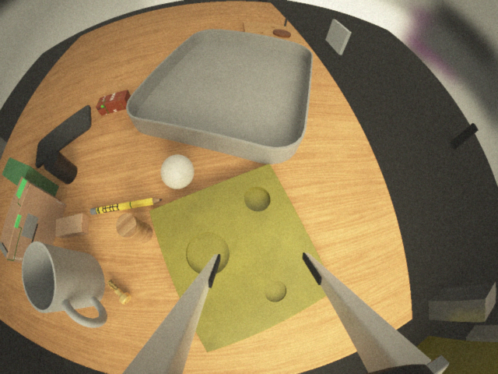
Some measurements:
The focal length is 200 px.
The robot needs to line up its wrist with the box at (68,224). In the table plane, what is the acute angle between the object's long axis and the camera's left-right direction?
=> 14°
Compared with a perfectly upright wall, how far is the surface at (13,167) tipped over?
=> 90°
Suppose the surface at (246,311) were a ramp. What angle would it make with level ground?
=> 0°
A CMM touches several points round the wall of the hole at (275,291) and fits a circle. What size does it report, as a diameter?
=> 23 millimeters
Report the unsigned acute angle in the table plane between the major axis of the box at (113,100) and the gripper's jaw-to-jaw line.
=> 9°
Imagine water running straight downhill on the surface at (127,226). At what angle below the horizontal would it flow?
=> 0°
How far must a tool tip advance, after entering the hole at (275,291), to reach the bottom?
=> 3 millimeters
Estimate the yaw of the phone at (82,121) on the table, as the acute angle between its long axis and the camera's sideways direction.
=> 32°
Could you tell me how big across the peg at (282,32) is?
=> 48 millimeters
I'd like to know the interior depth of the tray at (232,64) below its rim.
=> 32 millimeters
